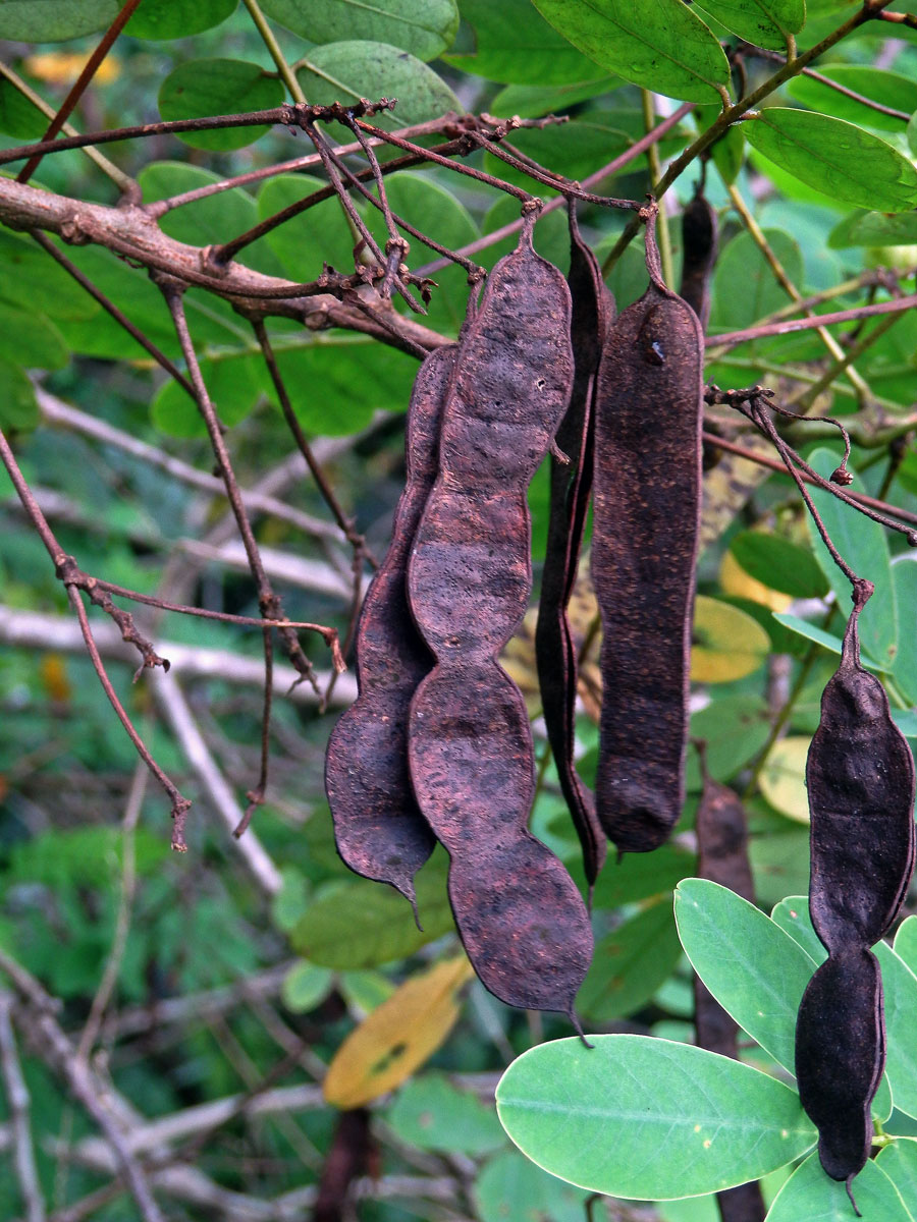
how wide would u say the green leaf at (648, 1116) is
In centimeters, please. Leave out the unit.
1.9
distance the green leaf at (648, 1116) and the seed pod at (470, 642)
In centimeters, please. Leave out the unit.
6.1
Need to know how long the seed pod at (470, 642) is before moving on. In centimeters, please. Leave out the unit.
9.6
